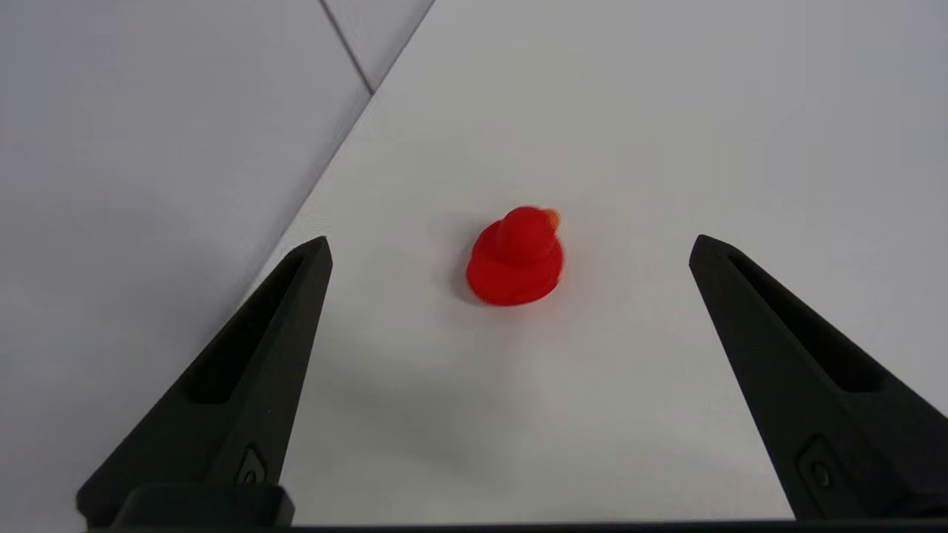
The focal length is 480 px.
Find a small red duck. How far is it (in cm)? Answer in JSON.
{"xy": [515, 265], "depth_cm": 22.6}
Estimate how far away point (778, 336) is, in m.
0.09
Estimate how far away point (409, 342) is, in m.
0.25
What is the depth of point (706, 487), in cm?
20.0
